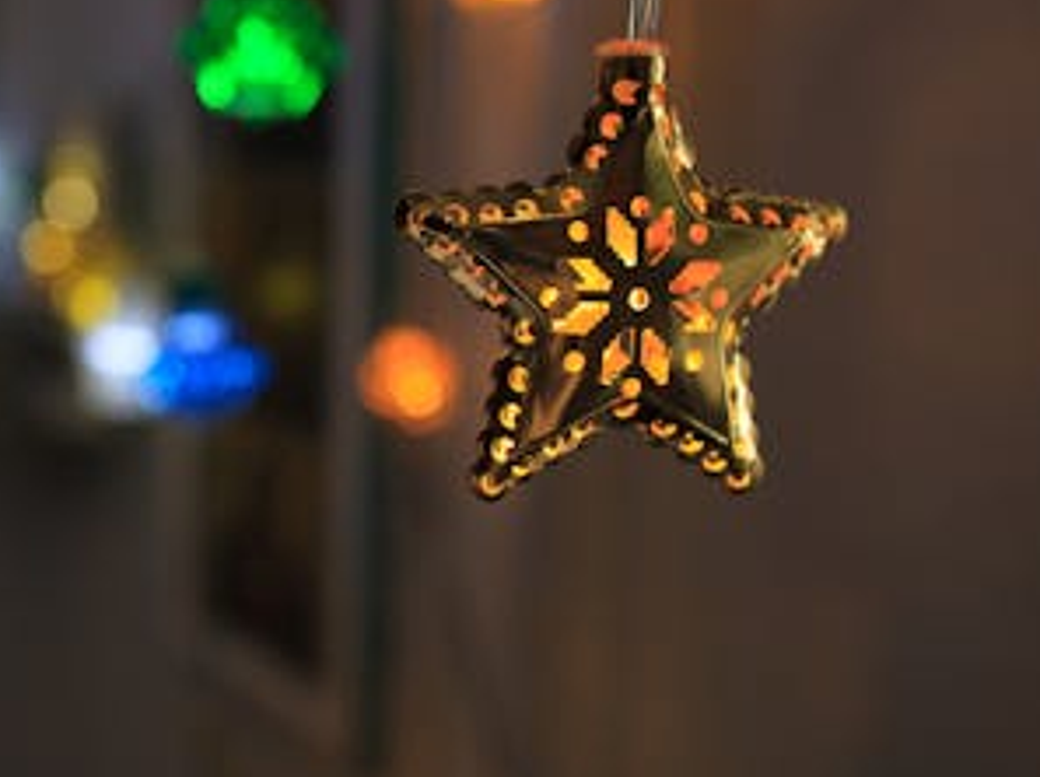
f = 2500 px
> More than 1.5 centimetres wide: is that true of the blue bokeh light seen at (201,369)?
Yes
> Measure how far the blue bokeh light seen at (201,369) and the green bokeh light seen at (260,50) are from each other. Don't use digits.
Twelve centimetres
